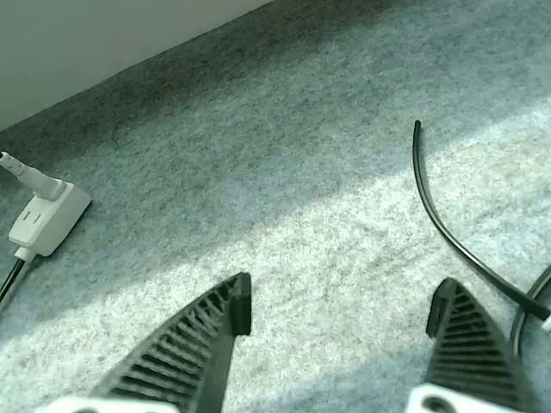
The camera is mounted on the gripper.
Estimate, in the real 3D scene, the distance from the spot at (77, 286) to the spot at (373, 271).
17.4 centimetres
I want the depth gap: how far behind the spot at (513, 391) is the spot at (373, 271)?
10.1 centimetres
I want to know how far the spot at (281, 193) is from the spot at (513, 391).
16.0 centimetres
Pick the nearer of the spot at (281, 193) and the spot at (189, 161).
the spot at (281, 193)
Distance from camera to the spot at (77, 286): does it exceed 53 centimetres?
no
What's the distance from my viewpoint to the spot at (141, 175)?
27.5 centimetres
